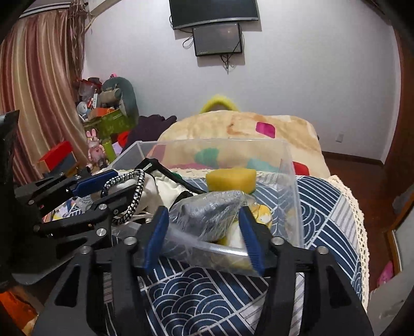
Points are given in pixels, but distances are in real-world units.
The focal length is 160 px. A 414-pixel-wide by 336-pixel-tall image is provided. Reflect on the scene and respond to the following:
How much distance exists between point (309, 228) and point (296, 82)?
1.401 metres

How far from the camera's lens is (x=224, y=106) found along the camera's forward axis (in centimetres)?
136.1

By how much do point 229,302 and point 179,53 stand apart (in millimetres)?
1606

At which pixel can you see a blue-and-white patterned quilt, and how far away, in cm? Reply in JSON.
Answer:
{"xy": [207, 305], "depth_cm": 11.7}

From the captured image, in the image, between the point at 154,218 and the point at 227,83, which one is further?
the point at 227,83

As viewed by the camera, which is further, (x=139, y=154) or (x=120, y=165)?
(x=139, y=154)

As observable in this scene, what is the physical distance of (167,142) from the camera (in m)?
0.260

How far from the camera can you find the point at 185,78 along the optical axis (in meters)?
1.302

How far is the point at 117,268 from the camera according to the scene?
0.054 metres

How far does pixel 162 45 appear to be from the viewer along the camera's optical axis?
1123mm

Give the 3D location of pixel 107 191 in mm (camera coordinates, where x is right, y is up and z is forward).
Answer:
(-96, -20, 141)

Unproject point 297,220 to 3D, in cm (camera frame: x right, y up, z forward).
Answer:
(7.1, -3.7, 10.1)

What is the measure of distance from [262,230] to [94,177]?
0.159 metres

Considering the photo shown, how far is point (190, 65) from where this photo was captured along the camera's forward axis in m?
1.214

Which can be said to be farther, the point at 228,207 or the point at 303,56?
the point at 303,56

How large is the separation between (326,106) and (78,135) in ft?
8.240

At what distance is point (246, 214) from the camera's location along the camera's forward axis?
0.102 m

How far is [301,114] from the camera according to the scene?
1198 mm
